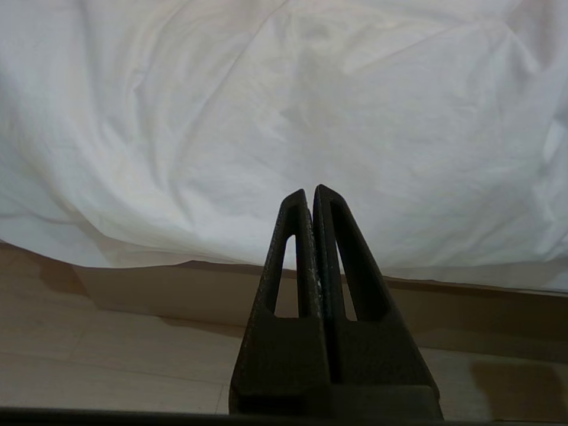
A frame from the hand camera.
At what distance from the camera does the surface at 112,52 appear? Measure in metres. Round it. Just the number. 0.40
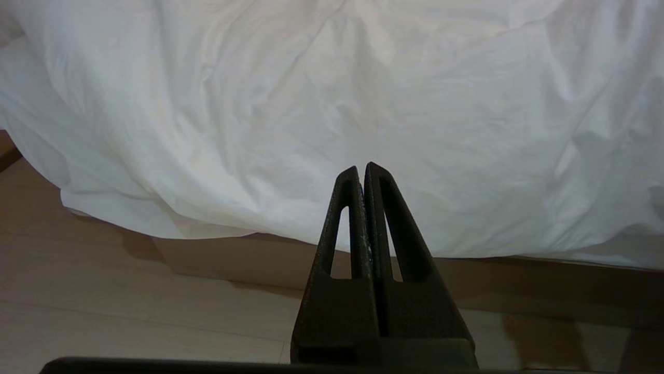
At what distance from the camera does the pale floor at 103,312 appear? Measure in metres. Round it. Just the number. 0.81
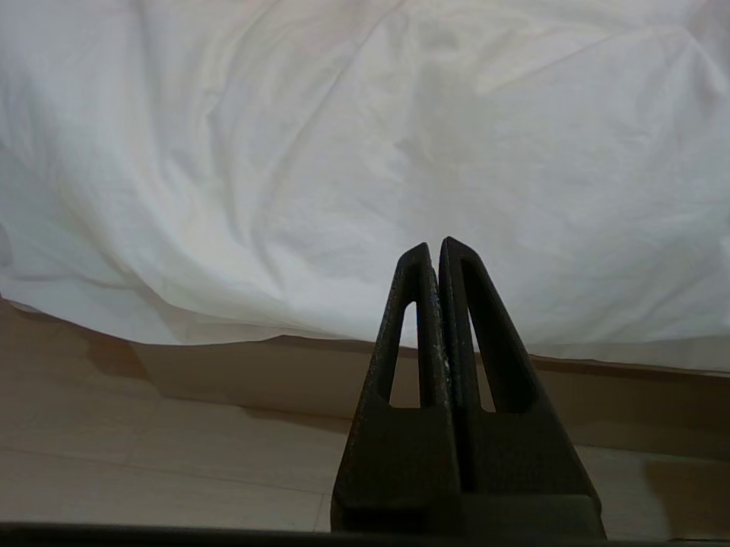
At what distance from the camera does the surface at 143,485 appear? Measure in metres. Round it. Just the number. 0.79
